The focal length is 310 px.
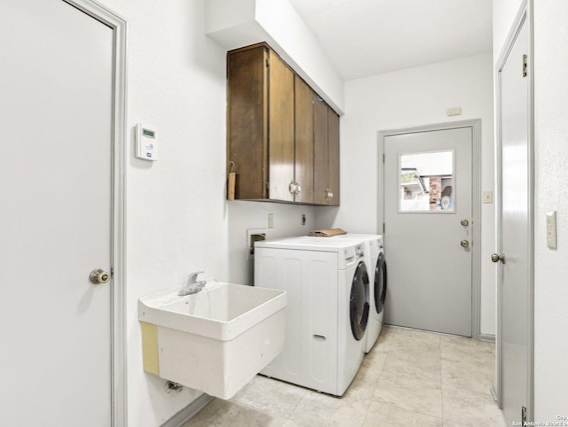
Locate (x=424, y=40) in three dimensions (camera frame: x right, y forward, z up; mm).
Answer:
(1221, 2708, 1500)

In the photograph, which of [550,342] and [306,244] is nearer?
[550,342]

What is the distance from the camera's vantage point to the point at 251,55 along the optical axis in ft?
6.76

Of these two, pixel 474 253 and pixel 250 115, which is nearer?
pixel 250 115

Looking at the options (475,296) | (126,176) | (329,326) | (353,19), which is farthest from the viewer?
(475,296)

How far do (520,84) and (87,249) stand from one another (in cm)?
204

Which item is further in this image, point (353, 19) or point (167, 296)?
point (353, 19)

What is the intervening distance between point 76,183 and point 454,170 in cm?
310

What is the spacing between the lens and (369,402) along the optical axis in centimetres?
194

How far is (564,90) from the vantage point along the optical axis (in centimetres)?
95

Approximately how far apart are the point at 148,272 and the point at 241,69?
144cm

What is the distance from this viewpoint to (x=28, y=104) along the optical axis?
109 centimetres

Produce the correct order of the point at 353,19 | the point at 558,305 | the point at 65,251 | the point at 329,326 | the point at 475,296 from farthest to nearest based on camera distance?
the point at 475,296, the point at 353,19, the point at 329,326, the point at 65,251, the point at 558,305

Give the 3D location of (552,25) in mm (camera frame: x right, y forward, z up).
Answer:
(885, 1037, 619)

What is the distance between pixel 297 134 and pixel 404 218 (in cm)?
152

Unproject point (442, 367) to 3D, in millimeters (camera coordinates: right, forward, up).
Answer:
(1214, 2392, -1178)

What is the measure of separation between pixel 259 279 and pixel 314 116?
1.57m

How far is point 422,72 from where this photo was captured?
10.4 ft

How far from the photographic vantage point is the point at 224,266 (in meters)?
2.07

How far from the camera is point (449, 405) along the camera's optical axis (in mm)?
1912

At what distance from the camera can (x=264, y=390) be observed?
206 centimetres

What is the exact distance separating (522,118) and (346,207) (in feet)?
7.08

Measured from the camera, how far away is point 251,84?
2.06 metres
